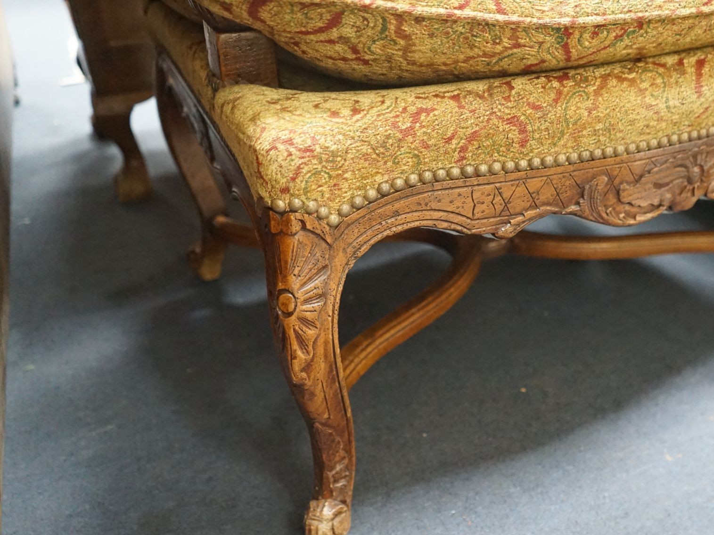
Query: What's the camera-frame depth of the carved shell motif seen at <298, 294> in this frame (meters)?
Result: I'd say 1.036 meters.
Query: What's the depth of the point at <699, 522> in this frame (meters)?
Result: I'd say 1.248 meters.
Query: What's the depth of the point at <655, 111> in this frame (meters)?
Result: I'd say 1.148 meters.
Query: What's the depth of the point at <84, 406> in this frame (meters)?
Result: I'd say 1.401 meters.
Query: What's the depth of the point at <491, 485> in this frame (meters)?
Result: I'd say 1.290 meters.
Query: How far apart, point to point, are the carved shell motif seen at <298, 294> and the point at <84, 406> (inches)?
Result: Roughly 19.9 inches.
